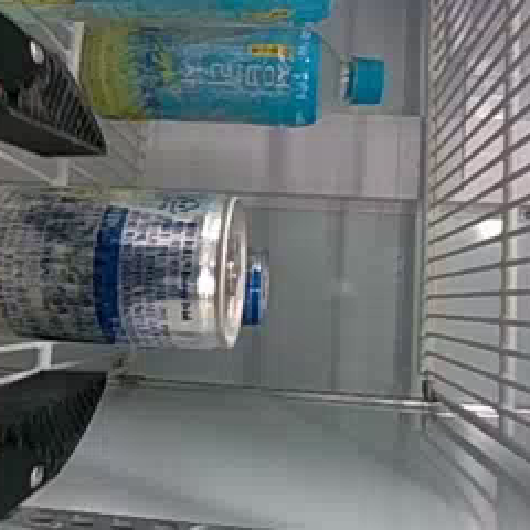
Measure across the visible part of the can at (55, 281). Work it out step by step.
Real size ≈ 4.8 cm
Edge pixels: (54, 338), (59, 188)
Size in the image = √((59 − 54)² + (338 − 188)²) = 150 px
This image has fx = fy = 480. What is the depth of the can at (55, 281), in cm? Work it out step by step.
Distance = focal length × real size ÷ size in the image = 480 × 4.8 ÷ 150 = 15.4 cm
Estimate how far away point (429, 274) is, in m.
0.442
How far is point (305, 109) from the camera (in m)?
0.321
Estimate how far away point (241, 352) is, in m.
0.471
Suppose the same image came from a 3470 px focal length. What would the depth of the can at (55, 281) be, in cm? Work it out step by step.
Distance = focal length × real size ÷ size in the image = 3470 × 4.8 ÷ 150 = 111.0 cm
